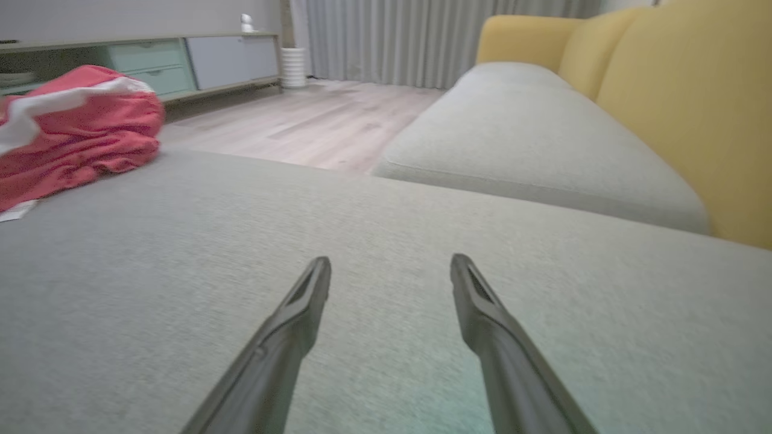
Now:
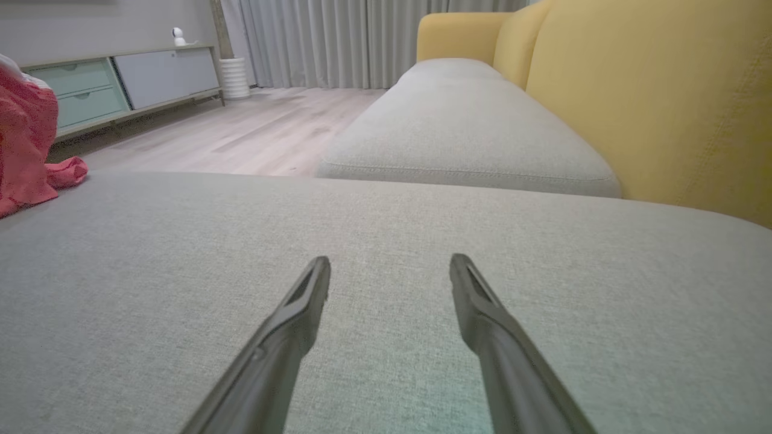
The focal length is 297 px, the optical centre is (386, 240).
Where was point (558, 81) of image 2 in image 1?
[638, 97]
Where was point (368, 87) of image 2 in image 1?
[421, 85]
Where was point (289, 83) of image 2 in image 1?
[344, 76]
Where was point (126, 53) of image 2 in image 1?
[198, 36]
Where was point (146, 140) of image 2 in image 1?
[207, 120]
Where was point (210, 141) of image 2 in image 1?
[265, 126]
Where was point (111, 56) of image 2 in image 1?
[184, 37]
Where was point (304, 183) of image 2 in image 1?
[374, 183]
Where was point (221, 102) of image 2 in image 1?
[278, 90]
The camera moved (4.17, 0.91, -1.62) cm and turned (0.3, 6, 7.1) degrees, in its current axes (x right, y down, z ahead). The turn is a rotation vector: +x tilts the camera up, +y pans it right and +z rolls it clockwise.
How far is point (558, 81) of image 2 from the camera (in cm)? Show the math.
Same point in image 1: (638, 97)
Lens distortion: too large to triangulate
Depth by eye ~ 90.2 cm
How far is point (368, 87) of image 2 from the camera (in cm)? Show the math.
Same point in image 1: (421, 85)
Lens distortion: small
With the camera's turn undone = (421, 85) rotated by (-0.3, -6, -7.1) degrees = (371, 86)
Shift in x = 371 - 368 = 3 px, too small to triangulate
Depth by eye ~ 346.8 cm
